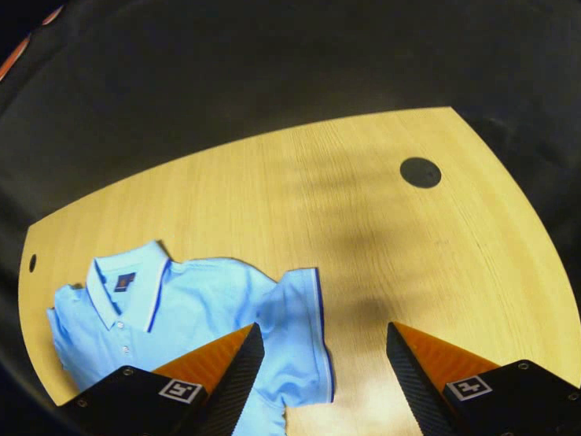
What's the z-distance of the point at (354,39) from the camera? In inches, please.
8.9 inches.
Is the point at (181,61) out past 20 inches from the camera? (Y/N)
N.
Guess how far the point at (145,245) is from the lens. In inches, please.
11.7 inches.
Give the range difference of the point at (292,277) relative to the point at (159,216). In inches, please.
-3.7 inches.
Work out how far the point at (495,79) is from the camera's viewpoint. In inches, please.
9.4 inches.
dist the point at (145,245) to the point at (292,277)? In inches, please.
8.2 inches.
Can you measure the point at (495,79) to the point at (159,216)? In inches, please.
22.6 inches.
